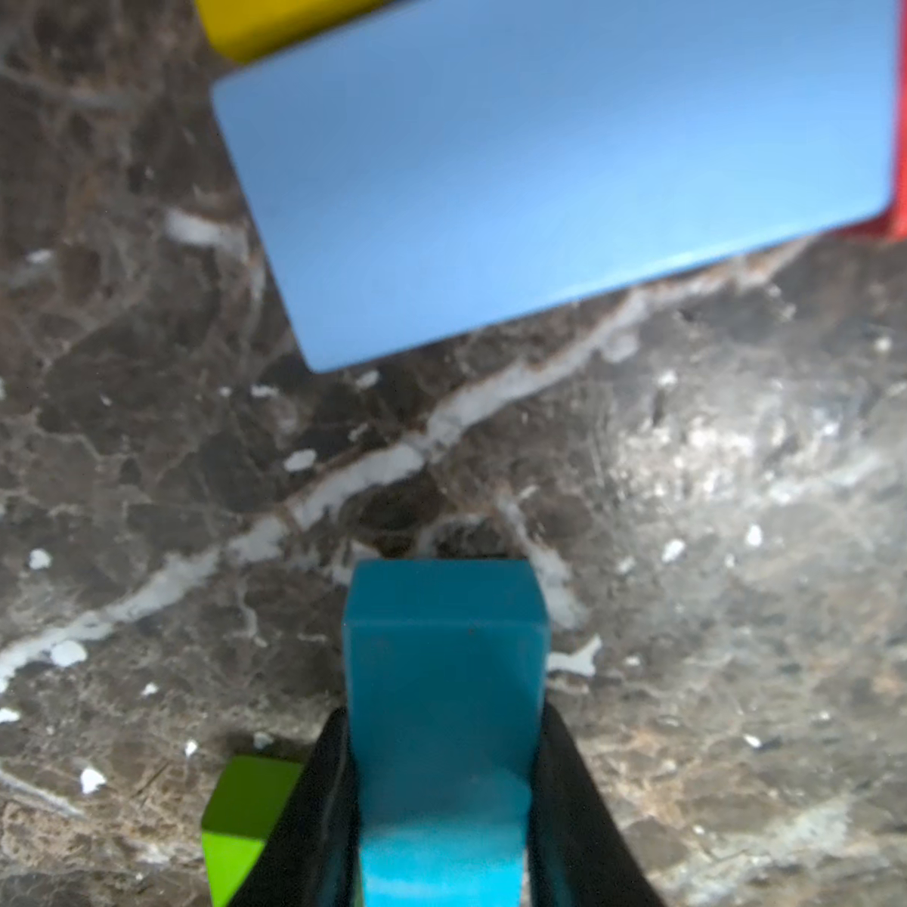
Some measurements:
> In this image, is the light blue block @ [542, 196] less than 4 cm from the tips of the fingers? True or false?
false
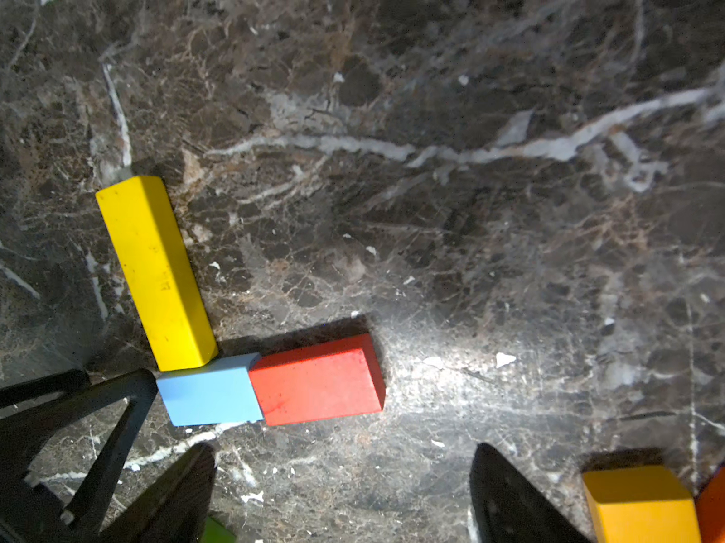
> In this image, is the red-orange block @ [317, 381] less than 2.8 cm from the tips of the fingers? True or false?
false
